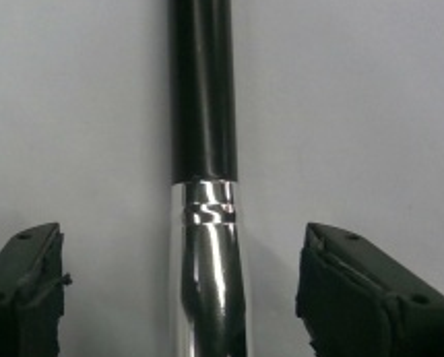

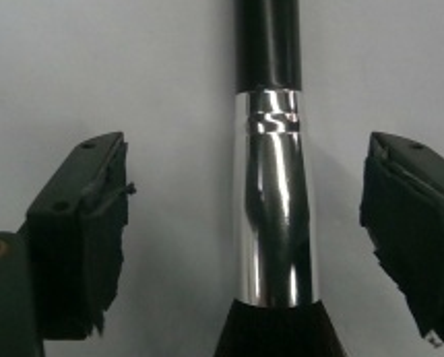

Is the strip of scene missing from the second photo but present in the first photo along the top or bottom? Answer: top
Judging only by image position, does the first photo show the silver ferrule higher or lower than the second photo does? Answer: lower
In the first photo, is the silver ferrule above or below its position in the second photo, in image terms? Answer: below
